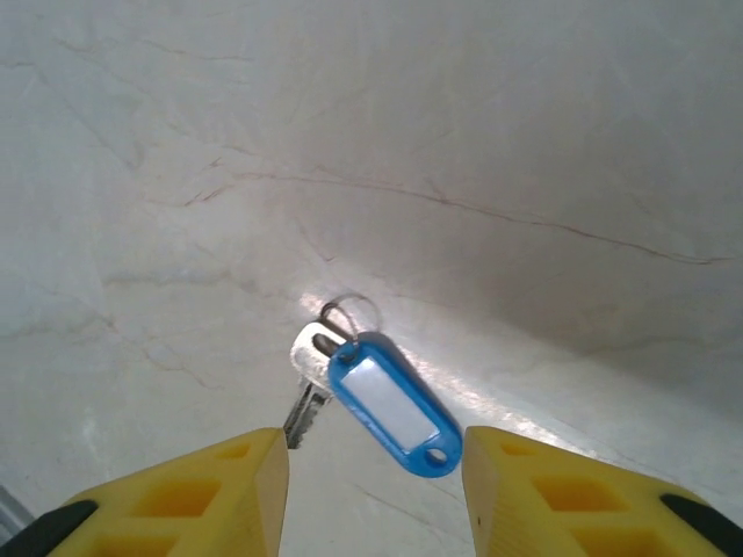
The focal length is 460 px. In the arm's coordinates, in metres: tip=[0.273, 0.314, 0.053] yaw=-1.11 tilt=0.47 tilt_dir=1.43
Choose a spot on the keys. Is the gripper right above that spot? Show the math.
Keys: pixel (374, 396)
Where the gripper would land: (429, 374)
Offset right in the image ≈ -0.017 m
Offset up in the image ≈ -0.009 m
Image right, in the arm's axes = (cos(yaw), sin(yaw)) = (cos(-1.11), sin(-1.11)) = (0.445, -0.896)
Image up, in the arm's axes = (-sin(yaw), cos(yaw)) = (0.896, 0.445)
Move = offset right × image right + offset up × image up = -0.017 × (0.445, -0.896) + (-0.009) × (0.896, 0.445) = (-0.016, 0.011) m
Target = tip + move = (0.273, 0.314) + (-0.016, 0.011) = (0.257, 0.325) m
Distance to move = √((-0.016)² + 0.011²) = 0.019 m
Lined up (within 0.02 m)? 0.019 < 0.02, so yes
